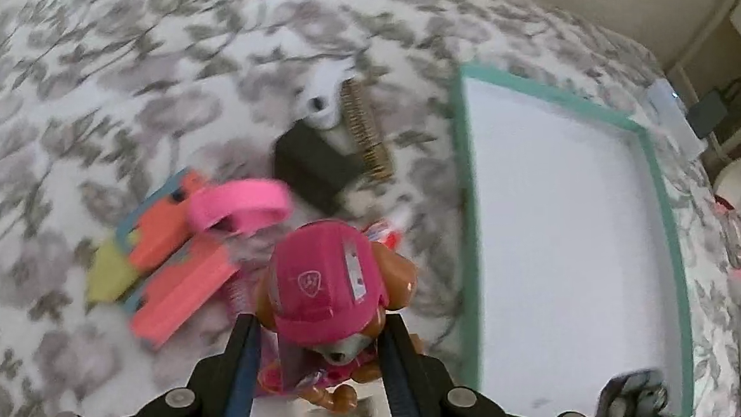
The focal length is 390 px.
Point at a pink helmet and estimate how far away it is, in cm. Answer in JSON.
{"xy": [325, 286], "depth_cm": 9.1}
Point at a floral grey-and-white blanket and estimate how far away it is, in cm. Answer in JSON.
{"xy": [61, 86], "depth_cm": 29.2}
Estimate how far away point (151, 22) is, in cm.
33.0
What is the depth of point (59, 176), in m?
0.253
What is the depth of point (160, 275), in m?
0.206
